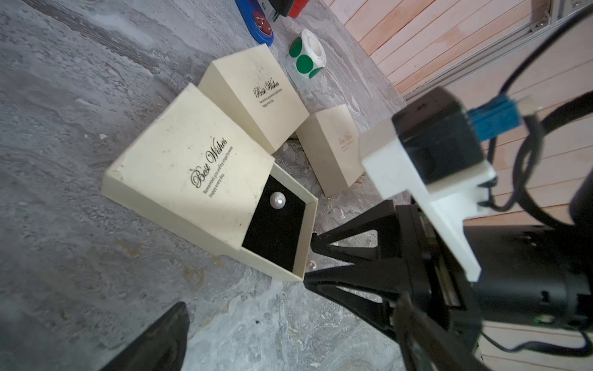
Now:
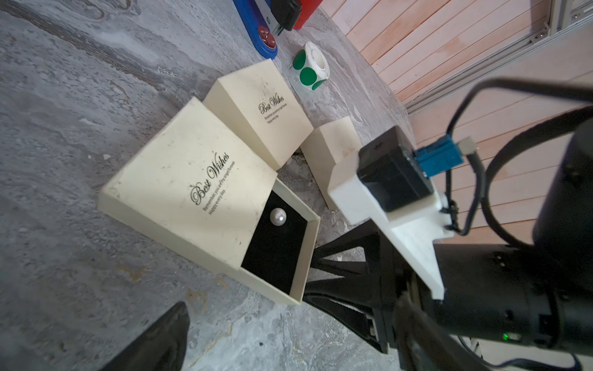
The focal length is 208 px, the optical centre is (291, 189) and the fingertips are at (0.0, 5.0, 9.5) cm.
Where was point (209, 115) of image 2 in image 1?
[206, 101]
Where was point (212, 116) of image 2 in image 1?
[209, 102]
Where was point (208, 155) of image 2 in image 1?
[206, 141]
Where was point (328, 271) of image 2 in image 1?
[336, 258]
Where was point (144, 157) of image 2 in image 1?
[144, 141]
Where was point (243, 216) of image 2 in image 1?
[242, 200]
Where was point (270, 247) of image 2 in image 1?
[270, 229]
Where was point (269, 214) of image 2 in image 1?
[269, 197]
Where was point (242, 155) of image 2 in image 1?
[240, 140]
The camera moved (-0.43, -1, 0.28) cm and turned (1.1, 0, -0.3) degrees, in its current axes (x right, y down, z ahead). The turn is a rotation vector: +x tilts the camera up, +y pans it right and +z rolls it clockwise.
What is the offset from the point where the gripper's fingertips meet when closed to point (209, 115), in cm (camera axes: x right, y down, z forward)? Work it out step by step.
Match in image 1: (206, 101)
Lens distortion: small, but non-square pixels can throw off triangulation
Depth by eye ≈ 14.0 cm
Right of the camera ≈ -5.5 cm
Down from the camera ≈ -4.7 cm
Offset = (right, down, depth) - fingertips = (-5.5, -4.7, 14.0) - (0.0, 5.0, 9.5) = (-5.5, -9.7, 4.5) cm
Between the fingers? no
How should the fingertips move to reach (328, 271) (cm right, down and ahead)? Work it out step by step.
Match in image 1: (336, 258)
Lens distortion: small
Without the rotation = (336, 258) rotated by (-1.1, 0, 0.3) degrees = (336, 263)
Parallax in x = 336 - 328 = 8 px, too small to triangulate
Depth by eye ≈ 18.1 cm
Right of the camera ≈ 3.3 cm
Down from the camera ≈ 6.7 cm
Offset = (right, down, depth) - fingertips = (3.3, 6.7, 18.1) - (0.0, 5.0, 9.5) = (3.3, 1.7, 8.6) cm
Between the fingers? no
